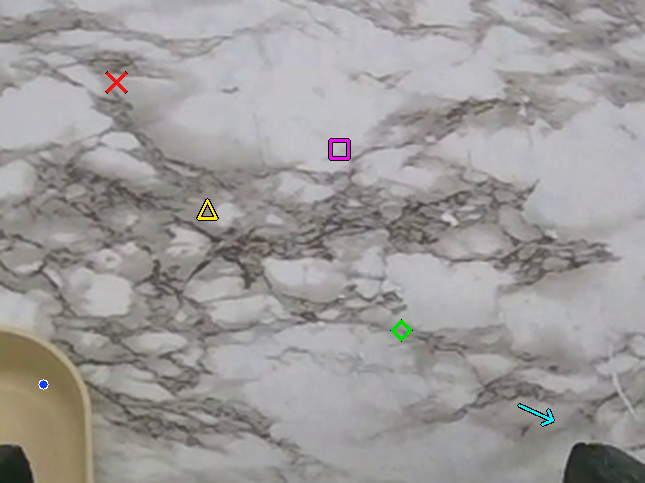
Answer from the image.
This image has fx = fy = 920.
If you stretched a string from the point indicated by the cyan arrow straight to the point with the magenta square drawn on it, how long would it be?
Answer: About 16.9 cm.
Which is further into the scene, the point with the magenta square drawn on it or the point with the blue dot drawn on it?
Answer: The point with the magenta square drawn on it.
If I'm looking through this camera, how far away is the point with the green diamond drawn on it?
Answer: About 42.9 cm.
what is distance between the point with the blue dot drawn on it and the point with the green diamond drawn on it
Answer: About 16.1 cm.
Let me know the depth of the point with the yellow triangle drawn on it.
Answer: About 43.9 cm.
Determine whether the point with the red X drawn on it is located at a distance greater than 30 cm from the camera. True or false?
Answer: True.
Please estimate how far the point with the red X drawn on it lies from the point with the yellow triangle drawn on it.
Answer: About 8.2 cm.
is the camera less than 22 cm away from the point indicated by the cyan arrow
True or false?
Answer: False.
